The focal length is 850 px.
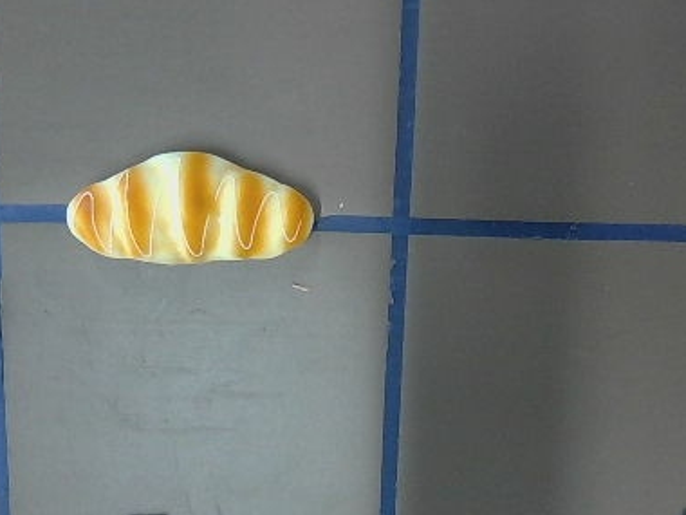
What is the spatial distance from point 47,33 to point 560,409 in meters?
0.375

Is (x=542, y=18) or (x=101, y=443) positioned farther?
(x=101, y=443)

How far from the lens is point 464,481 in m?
0.522

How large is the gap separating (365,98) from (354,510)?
0.832 feet

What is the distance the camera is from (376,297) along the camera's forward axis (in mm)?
510

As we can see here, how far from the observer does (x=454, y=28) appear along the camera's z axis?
19.32 inches

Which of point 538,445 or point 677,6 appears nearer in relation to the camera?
point 677,6

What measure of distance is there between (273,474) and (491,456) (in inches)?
5.42

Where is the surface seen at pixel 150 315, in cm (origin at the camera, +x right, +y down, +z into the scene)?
(-11.7, 3.5, 51.5)

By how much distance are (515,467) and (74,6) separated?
1.240 feet

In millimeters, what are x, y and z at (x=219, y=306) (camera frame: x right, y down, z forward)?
(-75, 30, 513)

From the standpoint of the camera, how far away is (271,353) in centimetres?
51.6

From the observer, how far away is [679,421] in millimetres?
514

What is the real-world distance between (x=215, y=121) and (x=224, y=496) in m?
0.231

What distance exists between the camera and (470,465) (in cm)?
52.0

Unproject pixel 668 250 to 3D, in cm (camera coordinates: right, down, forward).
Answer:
(19.5, -0.4, 50.2)

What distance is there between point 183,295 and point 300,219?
8.7cm

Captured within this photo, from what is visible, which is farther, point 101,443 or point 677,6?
point 101,443

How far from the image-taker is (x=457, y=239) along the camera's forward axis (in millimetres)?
504

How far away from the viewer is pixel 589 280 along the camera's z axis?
0.505 metres

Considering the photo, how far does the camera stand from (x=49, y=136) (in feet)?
1.654
